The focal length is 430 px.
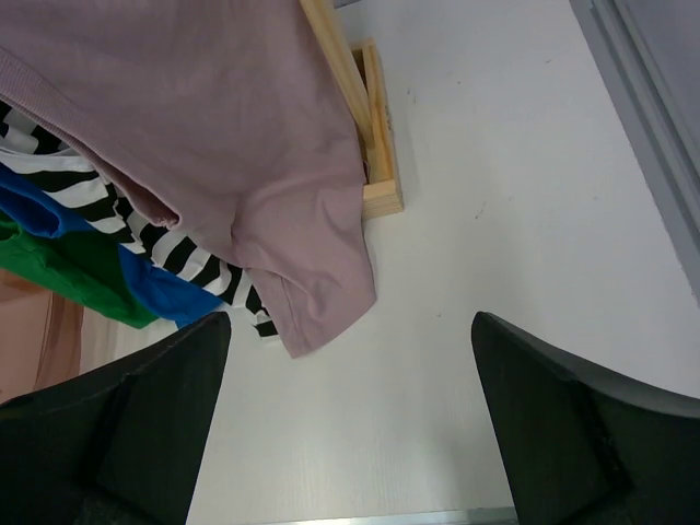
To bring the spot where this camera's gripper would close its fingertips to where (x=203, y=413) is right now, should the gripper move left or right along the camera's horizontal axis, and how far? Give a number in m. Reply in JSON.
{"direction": "left", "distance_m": 0.042}

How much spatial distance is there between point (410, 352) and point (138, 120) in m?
0.334

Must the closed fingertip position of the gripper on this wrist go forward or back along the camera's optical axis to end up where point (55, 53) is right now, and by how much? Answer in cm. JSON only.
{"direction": "forward", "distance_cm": 11.4}

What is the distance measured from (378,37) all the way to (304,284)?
398 millimetres

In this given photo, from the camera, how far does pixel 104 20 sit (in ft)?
0.915

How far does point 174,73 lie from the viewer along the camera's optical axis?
34.2 cm

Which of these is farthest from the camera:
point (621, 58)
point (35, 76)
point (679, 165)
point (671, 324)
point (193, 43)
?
point (621, 58)

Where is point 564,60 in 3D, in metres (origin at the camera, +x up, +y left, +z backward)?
(0.258, -0.264, -0.530)

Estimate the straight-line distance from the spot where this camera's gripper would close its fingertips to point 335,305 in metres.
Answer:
0.344

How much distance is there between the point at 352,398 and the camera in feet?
1.512

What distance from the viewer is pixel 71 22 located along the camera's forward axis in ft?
0.866

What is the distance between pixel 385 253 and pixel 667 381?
0.303m

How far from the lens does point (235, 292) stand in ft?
1.603

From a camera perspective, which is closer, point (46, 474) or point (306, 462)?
point (46, 474)

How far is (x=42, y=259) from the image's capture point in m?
0.401

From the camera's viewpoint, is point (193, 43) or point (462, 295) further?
point (462, 295)

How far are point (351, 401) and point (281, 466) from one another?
0.102m

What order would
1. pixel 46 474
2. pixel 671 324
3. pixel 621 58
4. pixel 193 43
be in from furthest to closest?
pixel 621 58
pixel 671 324
pixel 193 43
pixel 46 474

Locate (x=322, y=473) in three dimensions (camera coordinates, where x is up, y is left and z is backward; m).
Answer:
(-0.214, 0.034, -0.444)

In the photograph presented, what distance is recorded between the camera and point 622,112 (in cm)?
49.2

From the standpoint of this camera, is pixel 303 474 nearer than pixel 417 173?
Yes

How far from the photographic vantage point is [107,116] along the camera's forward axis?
303mm

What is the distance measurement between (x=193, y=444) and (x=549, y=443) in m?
0.090

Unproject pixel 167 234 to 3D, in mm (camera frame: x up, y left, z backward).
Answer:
(32, 183, -419)

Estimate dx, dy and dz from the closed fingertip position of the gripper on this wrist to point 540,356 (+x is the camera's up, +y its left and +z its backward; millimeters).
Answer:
(-2, -46, 49)

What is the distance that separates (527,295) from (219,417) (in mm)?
371

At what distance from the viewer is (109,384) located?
0.084m
